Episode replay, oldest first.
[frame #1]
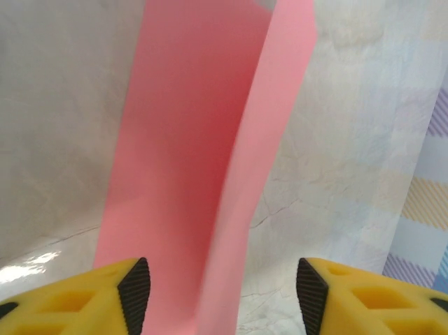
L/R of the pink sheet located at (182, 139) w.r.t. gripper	left
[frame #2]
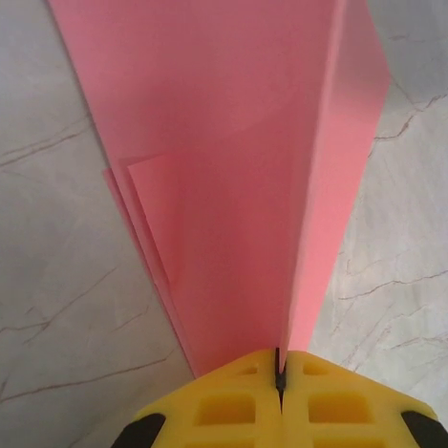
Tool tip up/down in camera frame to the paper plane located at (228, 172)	up
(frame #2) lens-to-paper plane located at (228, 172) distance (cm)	9
